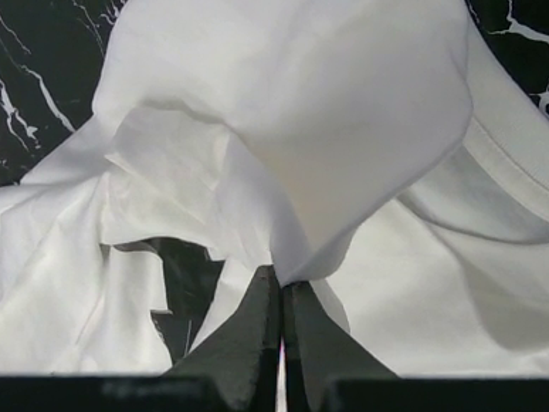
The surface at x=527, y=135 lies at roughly 0.185 m from the camera.
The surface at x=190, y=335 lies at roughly 0.342 m from the camera.
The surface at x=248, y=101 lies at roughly 0.245 m from the camera.
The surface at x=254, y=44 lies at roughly 0.235 m from the camera.
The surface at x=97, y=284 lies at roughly 0.373 m from the camera.
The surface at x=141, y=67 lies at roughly 0.268 m from the camera.
